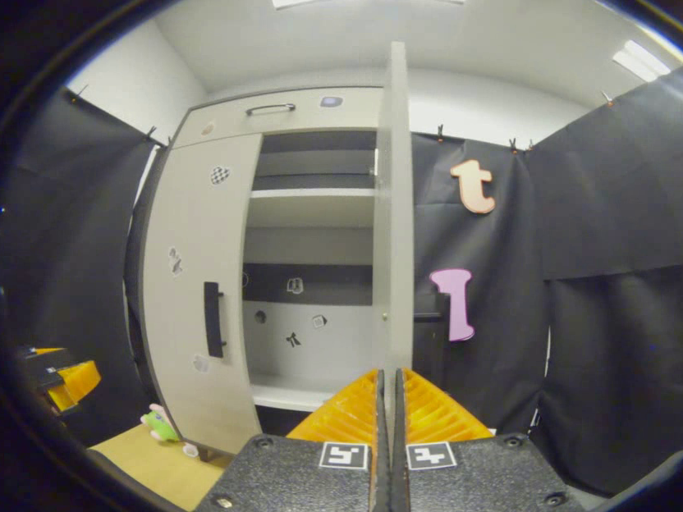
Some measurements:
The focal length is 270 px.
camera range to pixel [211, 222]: 0.453 m
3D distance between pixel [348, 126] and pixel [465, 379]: 1.058 m
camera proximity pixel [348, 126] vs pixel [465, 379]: pixel [348, 126]
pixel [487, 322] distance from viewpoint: 0.884 m
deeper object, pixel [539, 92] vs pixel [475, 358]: pixel [539, 92]
